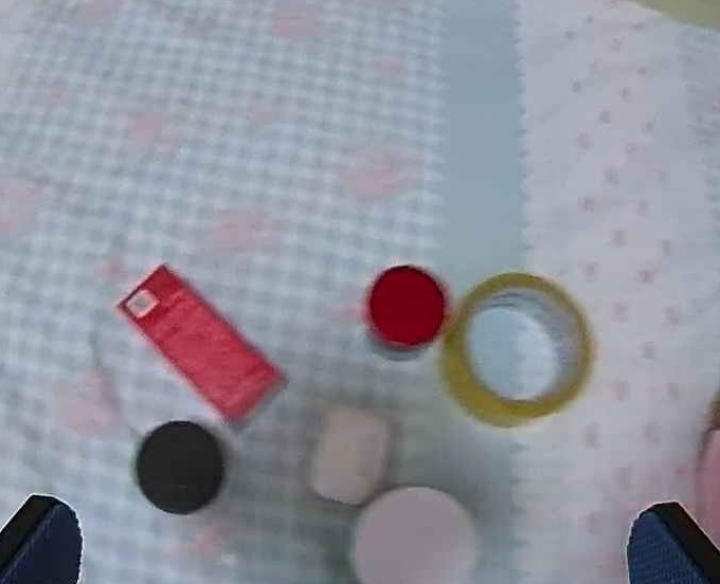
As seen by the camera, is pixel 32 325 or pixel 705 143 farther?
pixel 705 143

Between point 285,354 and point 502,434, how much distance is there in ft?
0.518

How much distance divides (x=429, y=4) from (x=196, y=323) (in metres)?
0.405

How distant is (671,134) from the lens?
0.575 m

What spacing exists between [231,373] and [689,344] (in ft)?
1.175

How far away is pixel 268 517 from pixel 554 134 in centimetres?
40.2

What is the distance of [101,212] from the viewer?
46.1cm

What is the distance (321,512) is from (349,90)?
347 millimetres

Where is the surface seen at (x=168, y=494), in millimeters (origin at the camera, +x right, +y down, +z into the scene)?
(-112, 118, 357)

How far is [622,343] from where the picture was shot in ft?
1.556

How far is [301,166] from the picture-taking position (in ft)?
1.646

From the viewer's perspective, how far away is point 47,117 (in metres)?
0.491

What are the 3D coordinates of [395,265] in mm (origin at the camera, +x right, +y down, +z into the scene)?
(26, -20, 476)

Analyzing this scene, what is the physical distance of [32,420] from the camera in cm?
38.6

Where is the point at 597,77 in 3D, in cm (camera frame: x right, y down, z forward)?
(23.6, -21.7, 59.4)

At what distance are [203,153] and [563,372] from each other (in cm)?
32.0

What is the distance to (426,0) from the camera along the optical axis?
60.8cm

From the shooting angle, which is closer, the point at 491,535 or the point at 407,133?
the point at 491,535

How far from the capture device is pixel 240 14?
0.569 m

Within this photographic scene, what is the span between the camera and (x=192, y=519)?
37.6 centimetres
